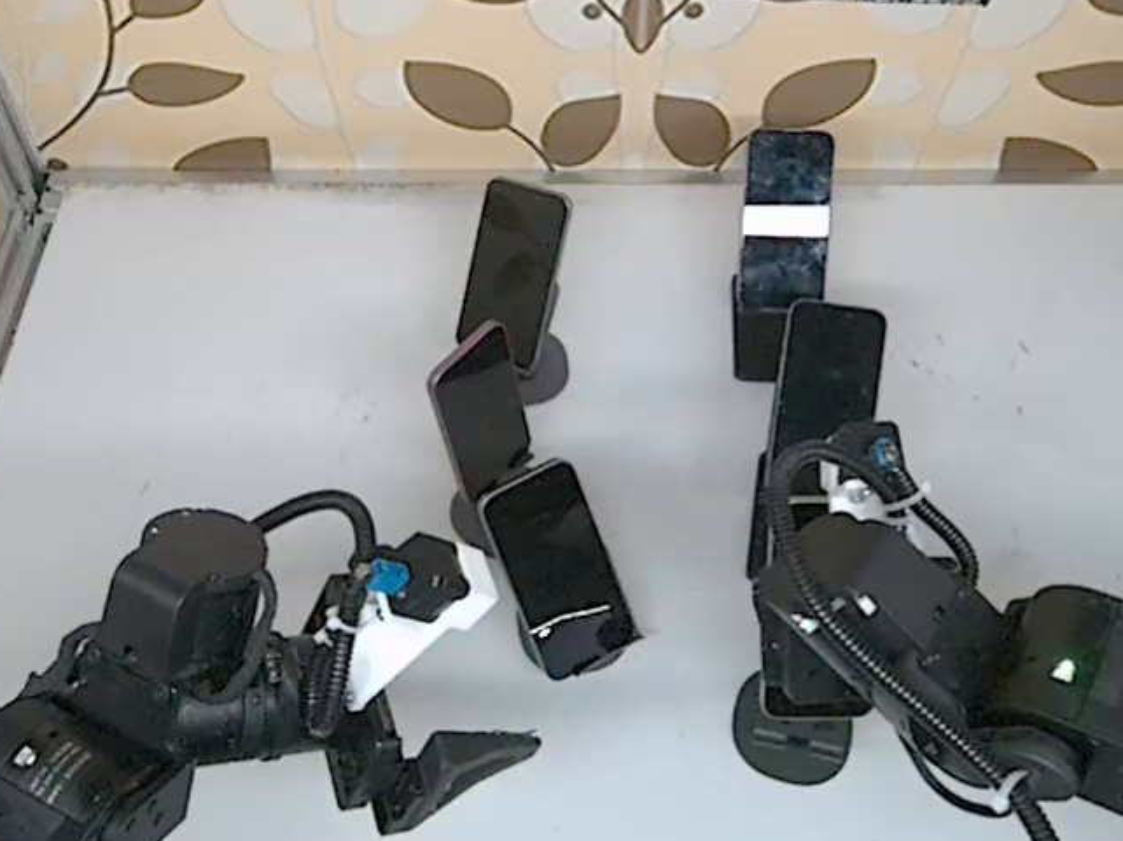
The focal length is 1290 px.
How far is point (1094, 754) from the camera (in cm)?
50.7
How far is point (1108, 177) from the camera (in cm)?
126.9
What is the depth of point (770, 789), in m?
0.873
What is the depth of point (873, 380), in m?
0.918
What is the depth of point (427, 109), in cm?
121.2
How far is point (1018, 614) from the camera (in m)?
0.564
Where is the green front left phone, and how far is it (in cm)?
(562, 576), 87.2 cm
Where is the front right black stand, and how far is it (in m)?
(782, 747), 0.841 m
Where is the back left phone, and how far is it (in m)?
(518, 242), 1.014 m
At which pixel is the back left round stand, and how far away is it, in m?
(544, 378), 1.075 m
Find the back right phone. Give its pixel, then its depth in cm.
(789, 177), 103.3 cm
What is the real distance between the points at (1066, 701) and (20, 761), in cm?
42.6
